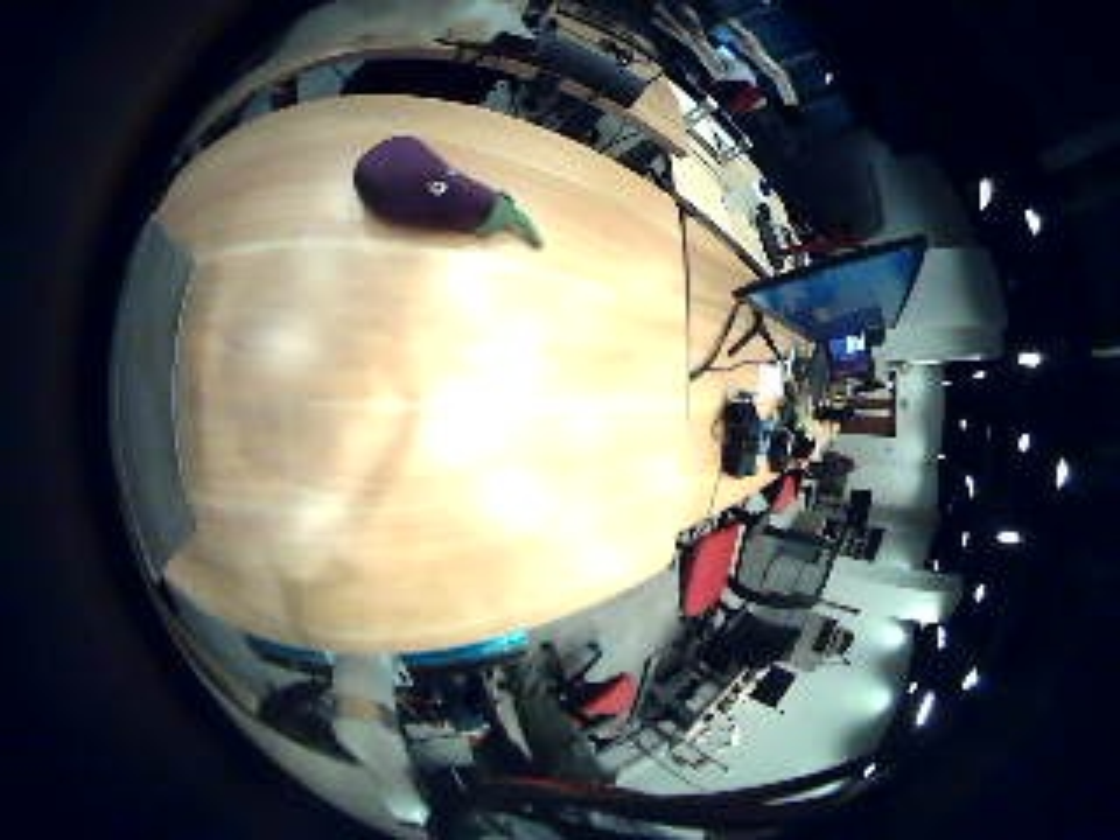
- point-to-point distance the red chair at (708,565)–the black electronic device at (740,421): 0.913 meters
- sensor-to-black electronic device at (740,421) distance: 0.574 meters
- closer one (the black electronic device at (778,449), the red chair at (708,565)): The black electronic device
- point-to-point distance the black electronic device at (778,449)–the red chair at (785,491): 1.395 meters
